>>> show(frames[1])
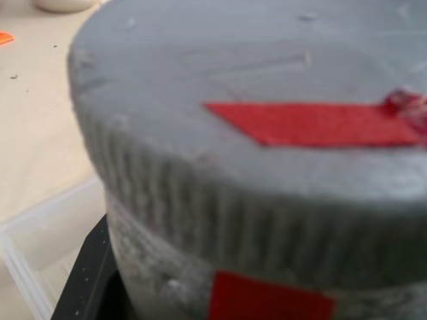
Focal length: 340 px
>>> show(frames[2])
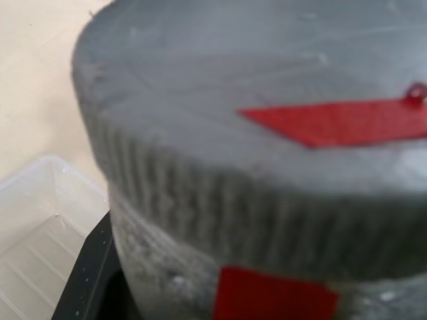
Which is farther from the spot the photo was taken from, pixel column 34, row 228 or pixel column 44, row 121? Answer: pixel column 44, row 121
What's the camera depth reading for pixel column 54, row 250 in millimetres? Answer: 220
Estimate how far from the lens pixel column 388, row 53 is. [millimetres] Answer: 50
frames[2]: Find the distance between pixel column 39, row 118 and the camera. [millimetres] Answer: 318
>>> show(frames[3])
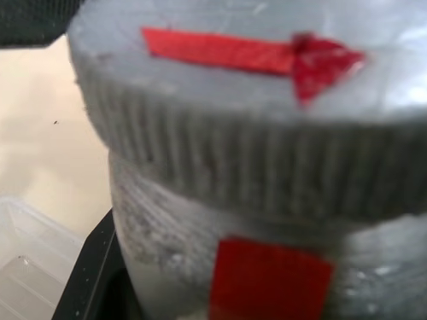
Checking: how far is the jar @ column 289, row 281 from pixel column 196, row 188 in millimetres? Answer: 22
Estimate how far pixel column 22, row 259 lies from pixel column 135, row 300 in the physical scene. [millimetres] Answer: 197
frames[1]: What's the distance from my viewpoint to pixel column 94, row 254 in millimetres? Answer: 66
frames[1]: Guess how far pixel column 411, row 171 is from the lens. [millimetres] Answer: 43
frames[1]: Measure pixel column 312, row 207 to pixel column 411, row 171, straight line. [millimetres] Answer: 14
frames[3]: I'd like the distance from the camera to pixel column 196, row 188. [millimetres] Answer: 54
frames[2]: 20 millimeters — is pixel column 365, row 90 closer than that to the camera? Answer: No
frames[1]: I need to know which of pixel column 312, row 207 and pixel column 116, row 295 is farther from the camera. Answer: pixel column 116, row 295
